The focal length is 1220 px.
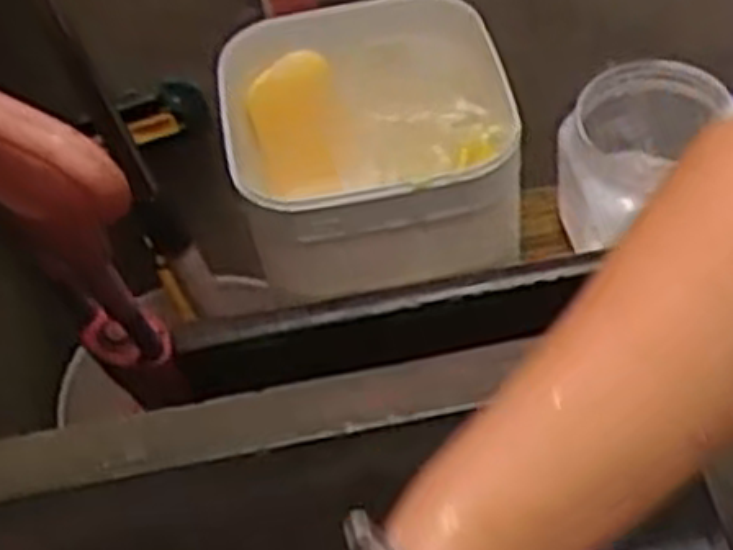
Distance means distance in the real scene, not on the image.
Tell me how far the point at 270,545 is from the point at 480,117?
0.265 meters

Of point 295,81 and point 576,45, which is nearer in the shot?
point 295,81

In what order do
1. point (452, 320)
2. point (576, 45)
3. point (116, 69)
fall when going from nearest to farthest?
point (452, 320), point (116, 69), point (576, 45)

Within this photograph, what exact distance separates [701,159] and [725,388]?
6.9cm

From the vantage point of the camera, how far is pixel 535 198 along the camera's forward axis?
0.789 meters

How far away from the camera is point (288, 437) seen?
61.9 centimetres

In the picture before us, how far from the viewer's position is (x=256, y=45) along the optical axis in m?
0.723

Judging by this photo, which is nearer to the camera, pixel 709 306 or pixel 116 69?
pixel 709 306

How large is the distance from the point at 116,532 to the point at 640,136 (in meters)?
0.393

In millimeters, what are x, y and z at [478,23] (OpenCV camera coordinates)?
(69, -155, 749)

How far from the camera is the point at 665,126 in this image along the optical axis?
75.6cm

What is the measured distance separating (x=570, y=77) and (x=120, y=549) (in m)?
0.790

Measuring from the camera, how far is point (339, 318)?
0.686 m

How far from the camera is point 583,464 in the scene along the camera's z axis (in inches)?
13.08

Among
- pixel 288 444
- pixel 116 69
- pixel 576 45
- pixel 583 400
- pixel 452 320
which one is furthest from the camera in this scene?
pixel 576 45

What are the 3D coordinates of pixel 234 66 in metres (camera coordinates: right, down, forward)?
(-0.075, -0.120, 0.708)

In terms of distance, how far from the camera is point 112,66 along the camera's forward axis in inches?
42.50

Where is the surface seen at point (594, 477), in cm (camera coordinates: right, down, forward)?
(6.3, 5.6, 33.4)

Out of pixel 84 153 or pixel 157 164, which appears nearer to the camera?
pixel 84 153

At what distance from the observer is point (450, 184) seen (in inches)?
25.15

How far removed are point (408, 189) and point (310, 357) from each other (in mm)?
118

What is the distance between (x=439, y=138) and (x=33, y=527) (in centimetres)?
29.4

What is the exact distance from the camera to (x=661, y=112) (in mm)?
744
